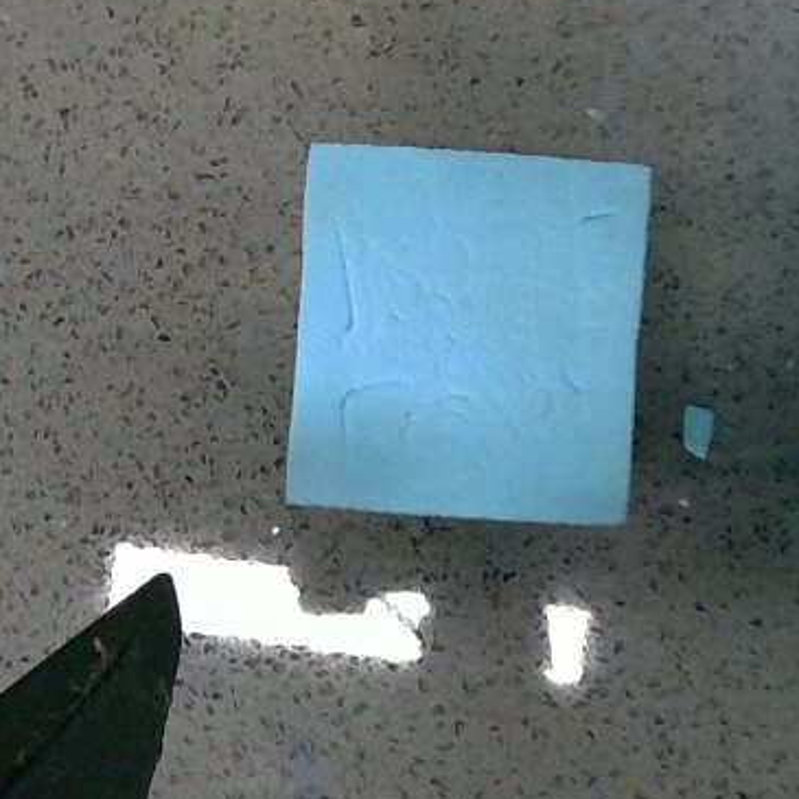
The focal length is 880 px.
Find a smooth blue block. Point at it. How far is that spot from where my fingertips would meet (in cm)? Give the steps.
Where the fingertips would meet: at (520, 598), depth ≈ 10.0 cm
Smooth blue block: at (473, 281), depth ≈ 14.4 cm
Ahead = object depth - fingertip depth = 14.4 - 10.0 = 4.4 cm
Right of the fingertips ≈ -0.4 cm
Down from the fingertips ≈ -4.2 cm
Straight-line distance = sqrt(ahead^2 + right^2 + down^2) = sqrt(4.4^2 + (-0.4)^2 + (-4.2)^2) = 6.1 cm
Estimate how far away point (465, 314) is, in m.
0.14
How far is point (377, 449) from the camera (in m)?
0.14
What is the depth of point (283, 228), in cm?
20.0
